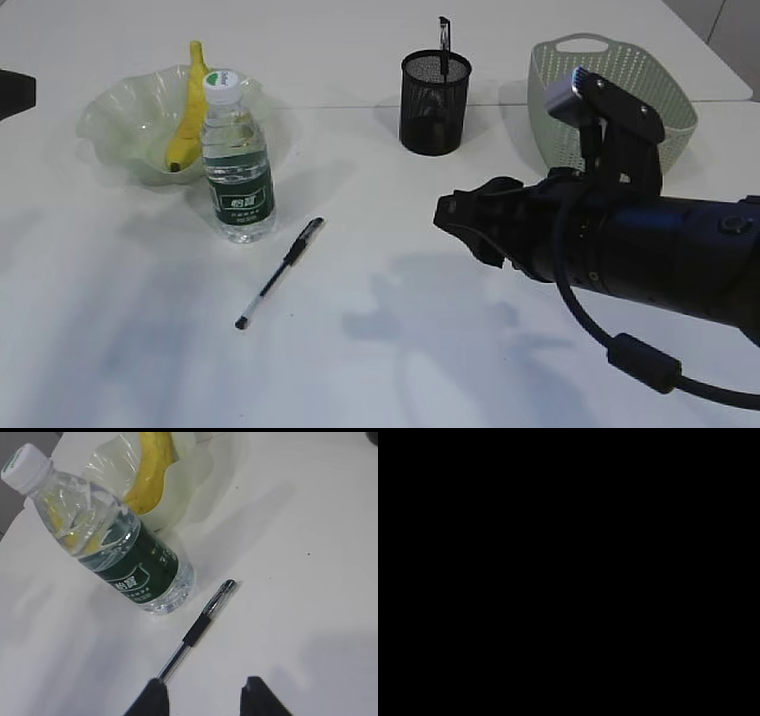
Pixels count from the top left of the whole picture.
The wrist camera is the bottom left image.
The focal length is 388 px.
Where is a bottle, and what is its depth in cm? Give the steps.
Pixel: (117, 543)
Edges: (12, 456), (184, 602)
Span in the image = √((184 - 12)² + (602 - 456)²) = 226 px
Actual span ≈ 17.9 cm
Distance = focal length · actual span / span in the image = 388 · 17.9 / 226 = 30.7 cm
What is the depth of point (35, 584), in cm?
58.5
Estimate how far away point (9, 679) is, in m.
0.490
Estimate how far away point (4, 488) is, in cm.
127.7
